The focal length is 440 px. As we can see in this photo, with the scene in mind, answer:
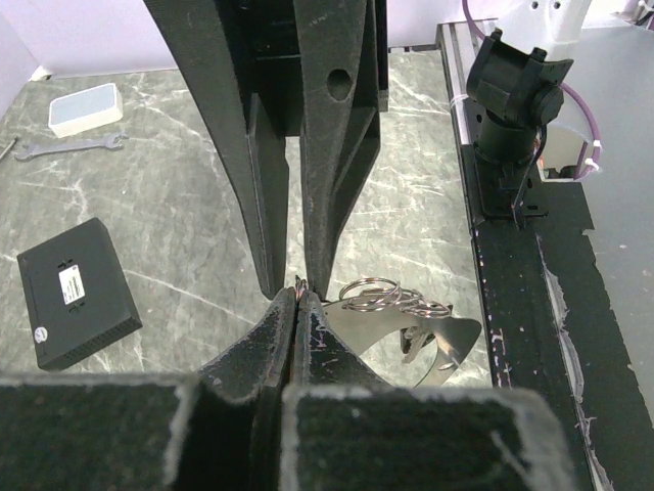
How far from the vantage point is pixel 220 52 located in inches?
5.23

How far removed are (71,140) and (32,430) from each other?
28.99 inches

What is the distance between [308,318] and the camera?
0.377ft

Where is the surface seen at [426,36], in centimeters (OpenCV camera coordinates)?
(16.3, -34.2, 72.4)

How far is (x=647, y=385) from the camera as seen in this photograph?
0.380 metres

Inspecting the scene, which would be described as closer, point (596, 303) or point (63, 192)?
point (596, 303)

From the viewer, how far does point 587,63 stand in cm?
61.8

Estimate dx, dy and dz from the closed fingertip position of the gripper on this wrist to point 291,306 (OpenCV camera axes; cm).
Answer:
(-0.1, -0.1, -2.2)

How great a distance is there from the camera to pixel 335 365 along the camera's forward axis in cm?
8.5

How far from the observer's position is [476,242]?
1.573ft

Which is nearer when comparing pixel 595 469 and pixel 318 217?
pixel 318 217

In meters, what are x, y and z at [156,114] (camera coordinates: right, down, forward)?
(-0.258, -0.199, 0.662)

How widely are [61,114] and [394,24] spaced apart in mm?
538

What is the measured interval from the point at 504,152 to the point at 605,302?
0.617 ft

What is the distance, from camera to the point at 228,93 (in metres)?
0.140

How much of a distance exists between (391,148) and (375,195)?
0.265 feet

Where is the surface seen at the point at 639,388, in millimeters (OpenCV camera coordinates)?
(267, 122, 377)

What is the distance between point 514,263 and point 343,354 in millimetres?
414

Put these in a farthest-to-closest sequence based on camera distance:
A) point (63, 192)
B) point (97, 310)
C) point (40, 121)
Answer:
point (40, 121) → point (63, 192) → point (97, 310)

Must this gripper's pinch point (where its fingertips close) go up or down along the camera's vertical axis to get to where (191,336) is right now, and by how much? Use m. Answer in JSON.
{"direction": "down", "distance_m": 0.075}

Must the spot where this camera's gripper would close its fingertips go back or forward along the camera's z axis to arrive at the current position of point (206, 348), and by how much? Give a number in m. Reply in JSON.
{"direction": "forward", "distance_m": 0.295}

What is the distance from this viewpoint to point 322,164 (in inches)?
5.79

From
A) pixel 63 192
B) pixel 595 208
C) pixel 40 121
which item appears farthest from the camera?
pixel 40 121

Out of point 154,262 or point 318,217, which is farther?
point 154,262

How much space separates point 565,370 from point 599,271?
11.5 cm

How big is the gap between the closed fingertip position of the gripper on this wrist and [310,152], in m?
0.049

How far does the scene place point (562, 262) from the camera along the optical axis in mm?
451
